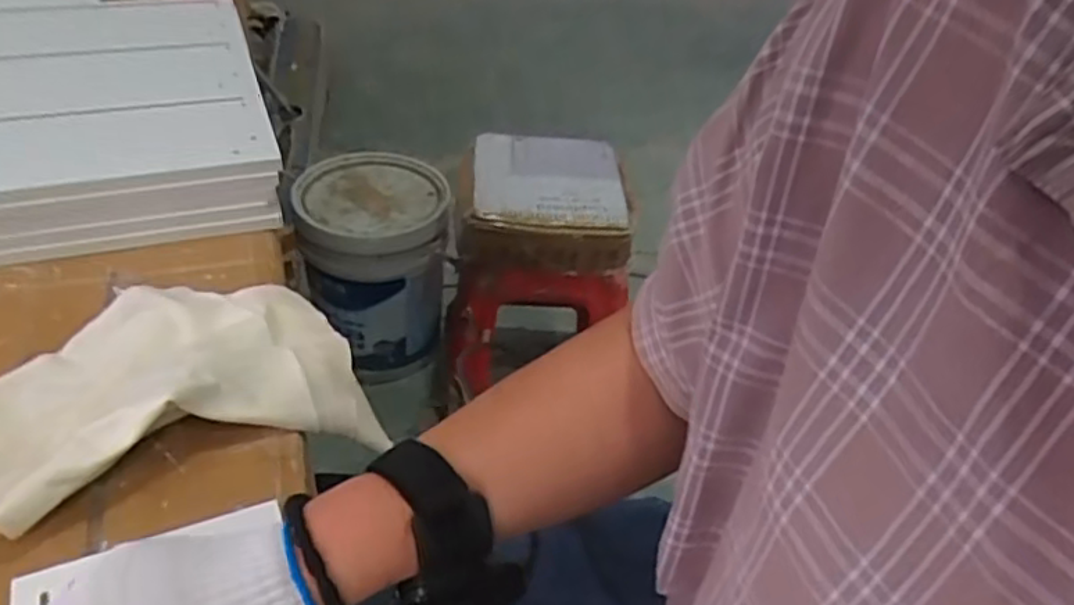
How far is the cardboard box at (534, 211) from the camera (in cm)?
139.3
